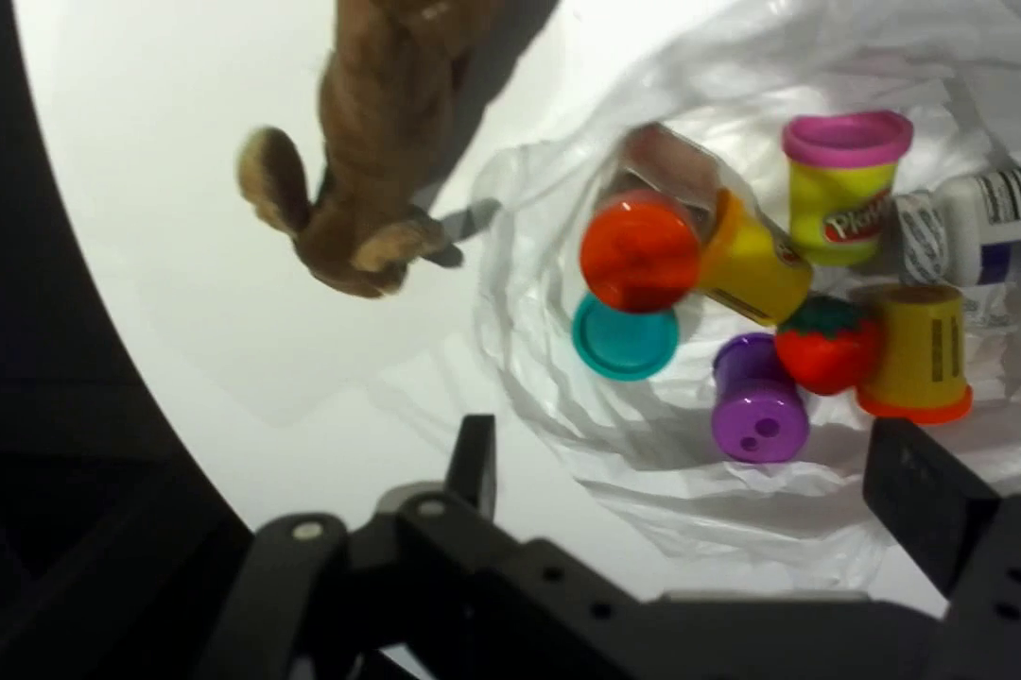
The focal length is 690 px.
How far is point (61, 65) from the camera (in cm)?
38.7
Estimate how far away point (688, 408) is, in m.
0.399
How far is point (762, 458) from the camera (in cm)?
34.4
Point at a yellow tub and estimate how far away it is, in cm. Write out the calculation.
Location: (758, 264)
Edges: (716, 300), (774, 233)
Span in the image = sqrt((774 - 716)^2 + (300 - 233)^2) = 89 px
True span: about 4.0 cm
Depth = focal length * true span / span in the image = 690 * 4.0 / 89 = 31.0 cm
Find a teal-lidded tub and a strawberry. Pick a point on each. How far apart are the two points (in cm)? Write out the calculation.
Teal-lidded tub: pixel (627, 337), depth: about 33.3 cm
Strawberry: pixel (828, 349), depth: about 31.7 cm
Gap across the image: about 9.0 cm
Depth gap = 33.3 - 31.7 = 1.6 cm
Distance = sqrt(gap across the image^2 + depth gap^2) = sqrt(9.0^2 + 1.6^2) = 9.1 cm
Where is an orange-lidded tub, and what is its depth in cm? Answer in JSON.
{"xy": [920, 349], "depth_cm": 31.2}
